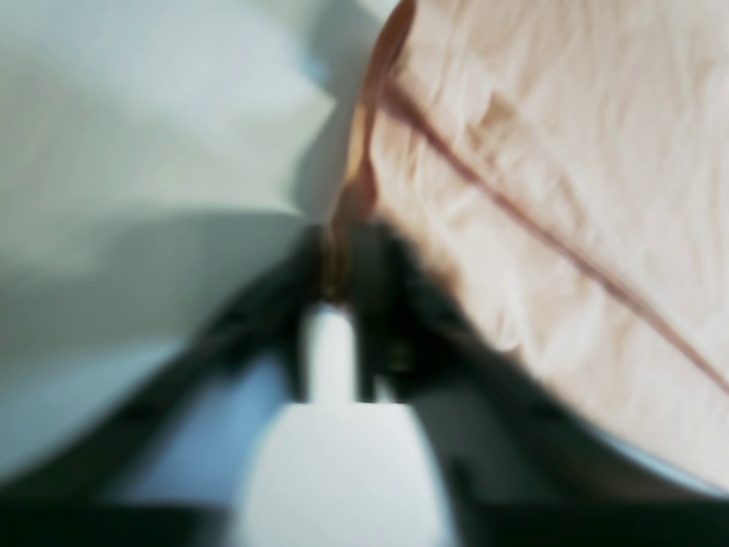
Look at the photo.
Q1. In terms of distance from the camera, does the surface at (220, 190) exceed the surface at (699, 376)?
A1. No.

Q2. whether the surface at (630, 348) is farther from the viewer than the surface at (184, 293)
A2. Yes.

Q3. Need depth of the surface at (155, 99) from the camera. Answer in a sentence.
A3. The camera is 10.8 centimeters from the surface at (155, 99).

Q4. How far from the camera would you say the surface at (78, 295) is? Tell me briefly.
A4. About 10.0 centimeters from the camera.

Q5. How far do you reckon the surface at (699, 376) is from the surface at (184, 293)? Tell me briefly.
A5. About 28.9 centimeters, straight-line.

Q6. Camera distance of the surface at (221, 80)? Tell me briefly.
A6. Approximately 11.7 centimeters.

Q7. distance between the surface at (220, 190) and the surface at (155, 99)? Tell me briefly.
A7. Roughly 2.9 centimeters in a straight line.

